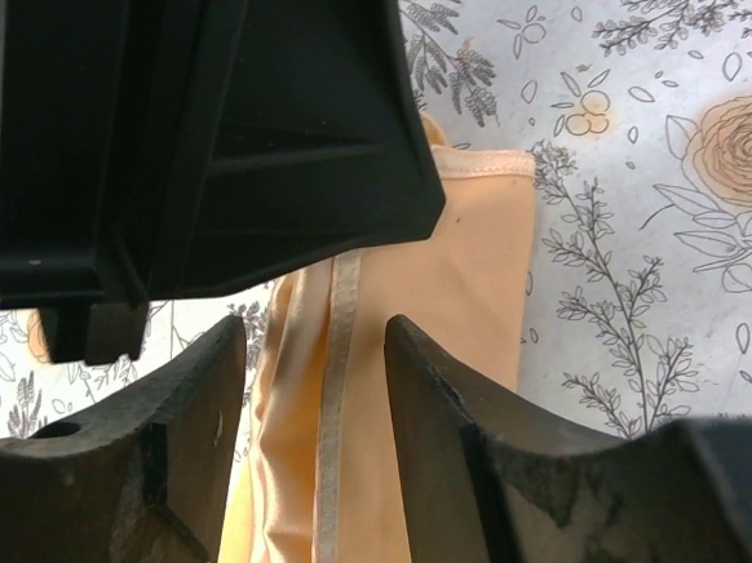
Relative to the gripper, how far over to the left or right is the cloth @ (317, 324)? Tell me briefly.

The off-center distance of the cloth @ (317, 324) from the gripper centerline is 0.1 cm right.

